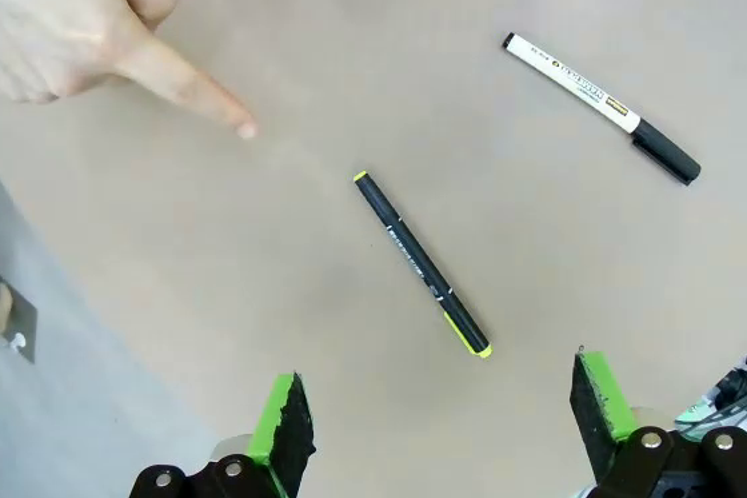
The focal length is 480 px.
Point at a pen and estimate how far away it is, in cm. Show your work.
Position in the image: (459, 319)
Edge pixels: (359, 173), (485, 356)
Apparent size = sqrt((485 - 359)^2 + (356 - 173)^2) = 222 px
True size: about 13.4 cm
Distance from the camera = focal length * true size / apparent size = 480 * 13.4 / 222 = 29.0 cm
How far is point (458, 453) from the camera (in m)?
0.313
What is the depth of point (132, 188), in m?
0.295
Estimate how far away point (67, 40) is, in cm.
13.8
